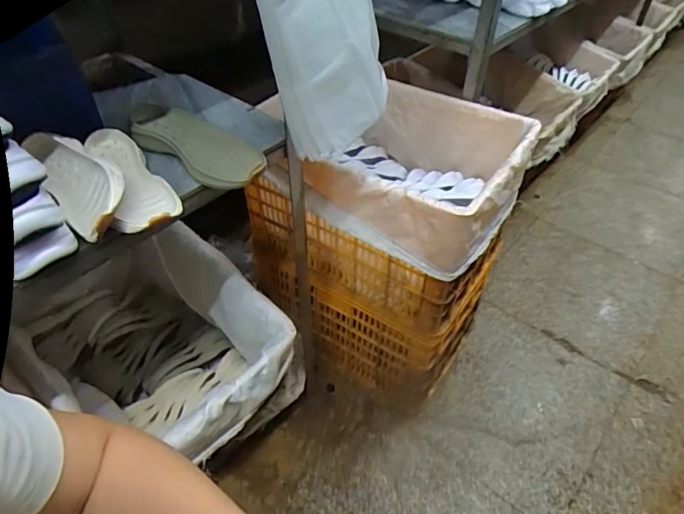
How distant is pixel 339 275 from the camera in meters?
1.382

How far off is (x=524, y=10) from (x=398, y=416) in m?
1.278

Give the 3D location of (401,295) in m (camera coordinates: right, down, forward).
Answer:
(0.156, 0.102, 1.248)

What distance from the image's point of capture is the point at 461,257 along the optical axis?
104.7 centimetres

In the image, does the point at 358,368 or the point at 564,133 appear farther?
the point at 564,133

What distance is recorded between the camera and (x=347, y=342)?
5.188 ft

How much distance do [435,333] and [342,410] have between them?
0.440 metres

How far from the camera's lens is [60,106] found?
87.4 centimetres

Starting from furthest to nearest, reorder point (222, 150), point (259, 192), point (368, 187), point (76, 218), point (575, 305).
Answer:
point (575, 305), point (259, 192), point (368, 187), point (222, 150), point (76, 218)

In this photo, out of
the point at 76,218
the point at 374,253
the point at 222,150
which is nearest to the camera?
the point at 76,218

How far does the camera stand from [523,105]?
217.1 centimetres

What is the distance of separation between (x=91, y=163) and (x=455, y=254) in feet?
2.361

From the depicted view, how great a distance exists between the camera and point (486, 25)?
120.3 centimetres

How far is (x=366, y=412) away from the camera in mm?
1519

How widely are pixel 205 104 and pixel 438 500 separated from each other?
1.185 m

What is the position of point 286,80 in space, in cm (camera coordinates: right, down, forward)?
(-8.7, -27.4, 74.5)

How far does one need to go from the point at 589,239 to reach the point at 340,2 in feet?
6.279

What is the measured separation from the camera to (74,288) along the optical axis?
4.676ft

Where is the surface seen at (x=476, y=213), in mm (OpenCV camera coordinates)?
(272, -88, 968)

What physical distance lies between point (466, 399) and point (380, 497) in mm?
446

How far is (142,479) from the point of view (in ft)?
1.073

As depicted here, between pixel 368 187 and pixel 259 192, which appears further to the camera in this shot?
pixel 259 192

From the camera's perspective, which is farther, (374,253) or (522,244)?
(522,244)
